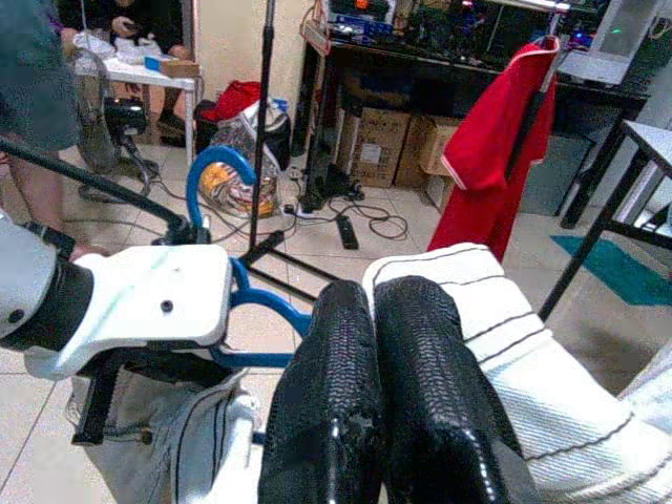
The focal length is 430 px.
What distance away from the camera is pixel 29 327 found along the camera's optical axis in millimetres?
177

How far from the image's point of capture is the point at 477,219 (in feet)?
2.980

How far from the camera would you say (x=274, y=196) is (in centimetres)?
162.4

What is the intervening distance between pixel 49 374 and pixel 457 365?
19.5cm

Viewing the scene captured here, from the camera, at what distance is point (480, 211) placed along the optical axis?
903 millimetres

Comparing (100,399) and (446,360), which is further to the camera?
(100,399)

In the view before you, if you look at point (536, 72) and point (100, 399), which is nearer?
point (100, 399)

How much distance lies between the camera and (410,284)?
88mm

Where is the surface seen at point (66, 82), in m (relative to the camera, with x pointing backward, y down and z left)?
(-1.021, -0.400, 0.648)

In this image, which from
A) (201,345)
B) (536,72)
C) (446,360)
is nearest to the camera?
(446,360)

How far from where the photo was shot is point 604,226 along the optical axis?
997 mm

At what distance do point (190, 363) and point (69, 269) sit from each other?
7.0cm

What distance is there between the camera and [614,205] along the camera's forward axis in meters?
0.999

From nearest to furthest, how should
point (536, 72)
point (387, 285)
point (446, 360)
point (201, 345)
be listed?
point (446, 360) → point (387, 285) → point (201, 345) → point (536, 72)

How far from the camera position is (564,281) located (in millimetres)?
1078

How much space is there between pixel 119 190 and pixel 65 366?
0.080 m

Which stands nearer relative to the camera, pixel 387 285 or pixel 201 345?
pixel 387 285

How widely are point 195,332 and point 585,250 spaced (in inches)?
43.32

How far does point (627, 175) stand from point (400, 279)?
3.649ft

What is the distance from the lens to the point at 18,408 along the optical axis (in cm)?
91.0

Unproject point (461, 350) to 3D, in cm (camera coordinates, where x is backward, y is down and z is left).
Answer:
(-6.9, 1.6, -2.0)

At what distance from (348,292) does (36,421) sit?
1.095m

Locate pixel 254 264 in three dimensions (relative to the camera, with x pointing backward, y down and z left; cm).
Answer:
(-135.0, 5.0, 25.7)
